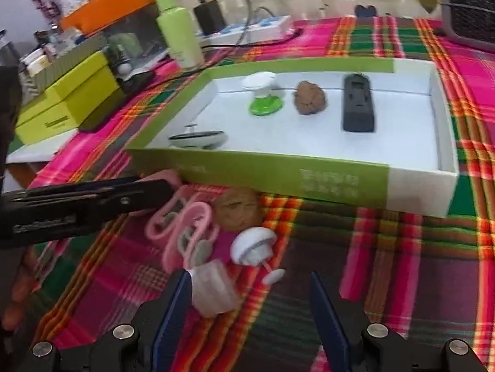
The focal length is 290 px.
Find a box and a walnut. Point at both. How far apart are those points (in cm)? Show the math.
Box: at (66, 101), depth ~ 41.7 cm
Walnut: at (310, 100), depth ~ 22.4 cm
Gap in the image plane ~ 38.7 cm
Depth gap = 41.7 - 22.4 = 19.3 cm
Distance = sqrt(gap in the image plane**2 + depth gap**2) = sqrt(38.7**2 + 19.3**2) = 43.2 cm
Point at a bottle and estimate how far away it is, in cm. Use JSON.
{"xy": [175, 22], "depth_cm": 36.9}
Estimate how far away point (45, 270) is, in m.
0.214
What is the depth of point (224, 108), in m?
0.294
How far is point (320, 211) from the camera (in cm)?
16.9
